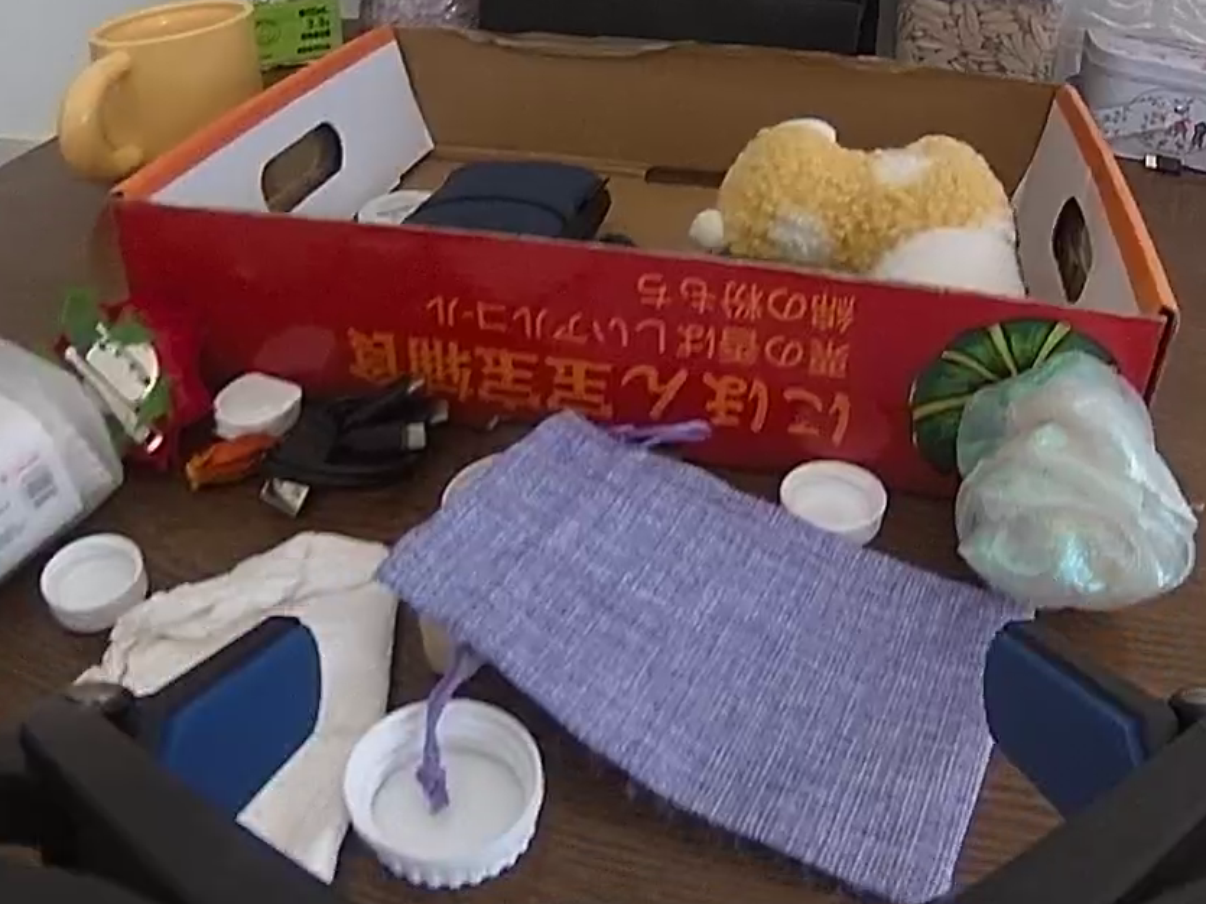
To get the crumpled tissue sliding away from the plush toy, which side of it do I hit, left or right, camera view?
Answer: Right.
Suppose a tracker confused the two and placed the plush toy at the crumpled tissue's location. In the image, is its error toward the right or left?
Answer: Left.
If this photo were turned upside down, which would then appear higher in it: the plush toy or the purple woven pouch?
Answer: The purple woven pouch.
